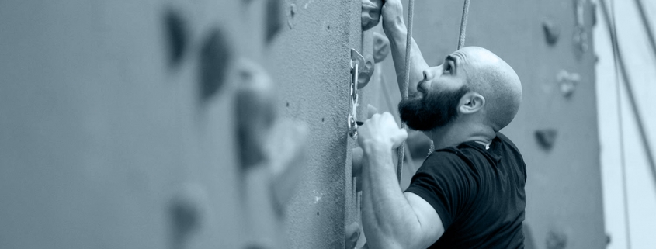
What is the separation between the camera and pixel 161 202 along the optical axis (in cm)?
69

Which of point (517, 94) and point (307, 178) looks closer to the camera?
point (307, 178)

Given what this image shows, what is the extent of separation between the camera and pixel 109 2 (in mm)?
626

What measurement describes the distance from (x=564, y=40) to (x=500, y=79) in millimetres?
1877

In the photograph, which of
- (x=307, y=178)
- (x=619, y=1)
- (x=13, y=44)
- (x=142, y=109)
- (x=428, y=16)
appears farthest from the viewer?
(x=619, y=1)

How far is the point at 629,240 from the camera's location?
311cm

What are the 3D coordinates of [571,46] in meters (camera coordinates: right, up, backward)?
(0.98, 0.31, -3.11)

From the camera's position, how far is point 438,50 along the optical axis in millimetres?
2613

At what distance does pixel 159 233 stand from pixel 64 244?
0.13m

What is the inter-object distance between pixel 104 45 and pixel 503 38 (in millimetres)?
2366

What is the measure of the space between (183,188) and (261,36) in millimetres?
293

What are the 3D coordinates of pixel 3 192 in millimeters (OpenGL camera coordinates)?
(-216, -45, -516)

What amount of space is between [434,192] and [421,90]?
27cm

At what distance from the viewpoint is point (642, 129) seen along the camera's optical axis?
119 inches

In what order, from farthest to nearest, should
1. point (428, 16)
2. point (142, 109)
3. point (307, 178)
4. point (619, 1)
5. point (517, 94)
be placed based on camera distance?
point (619, 1) → point (428, 16) → point (517, 94) → point (307, 178) → point (142, 109)

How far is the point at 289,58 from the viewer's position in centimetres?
109

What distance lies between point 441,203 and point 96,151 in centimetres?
62

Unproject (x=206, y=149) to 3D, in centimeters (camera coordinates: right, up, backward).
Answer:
(-12, -3, -79)

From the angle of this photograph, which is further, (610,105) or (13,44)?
(610,105)

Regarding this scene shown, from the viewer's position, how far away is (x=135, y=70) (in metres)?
0.66

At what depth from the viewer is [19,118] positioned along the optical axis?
532 mm

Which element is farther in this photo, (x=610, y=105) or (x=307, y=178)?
(x=610, y=105)

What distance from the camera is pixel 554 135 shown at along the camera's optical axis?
118 inches
